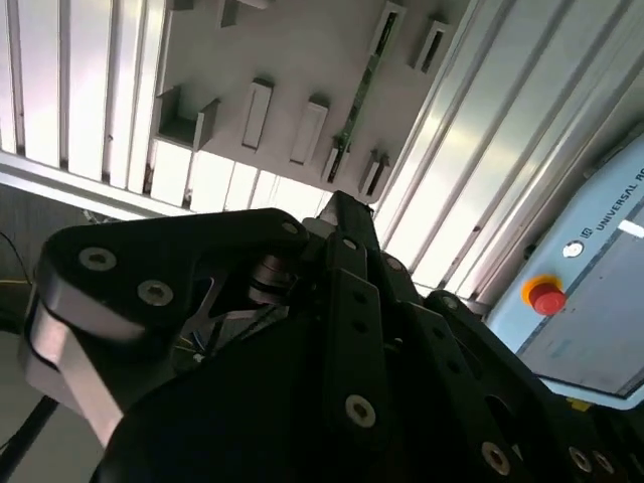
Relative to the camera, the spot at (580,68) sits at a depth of 31.1 cm.
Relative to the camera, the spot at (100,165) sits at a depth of 37.4 cm.
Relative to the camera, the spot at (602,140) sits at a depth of 33.9 cm.
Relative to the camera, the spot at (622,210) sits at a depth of 33.0 cm.
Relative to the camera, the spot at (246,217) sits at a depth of 10.9 cm.
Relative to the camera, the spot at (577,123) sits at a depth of 33.3 cm.
